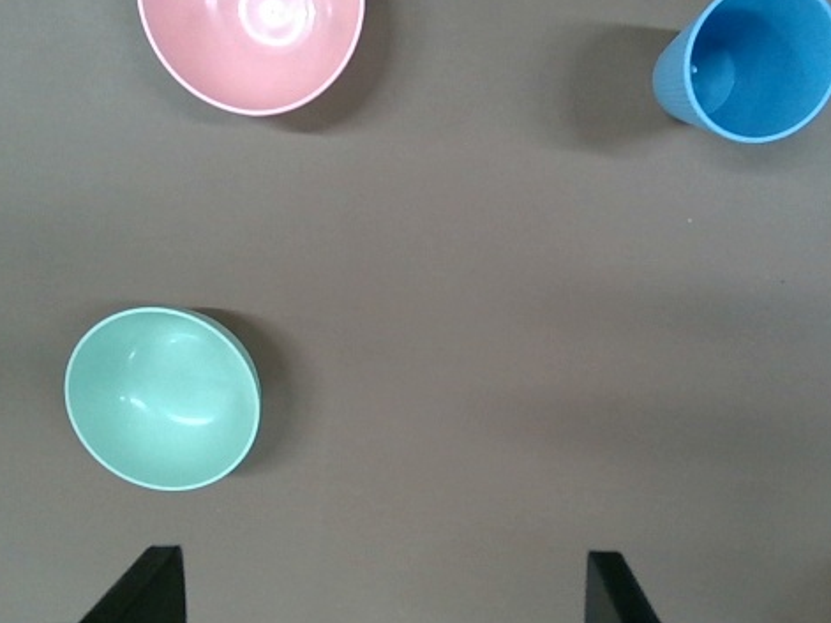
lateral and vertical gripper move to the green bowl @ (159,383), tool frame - 0.196 metres left, 0.032 metres down.
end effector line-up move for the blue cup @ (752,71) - 0.216 metres right, 0.184 metres up.
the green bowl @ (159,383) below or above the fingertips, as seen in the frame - Above.
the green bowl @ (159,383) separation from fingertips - 0.405 metres.
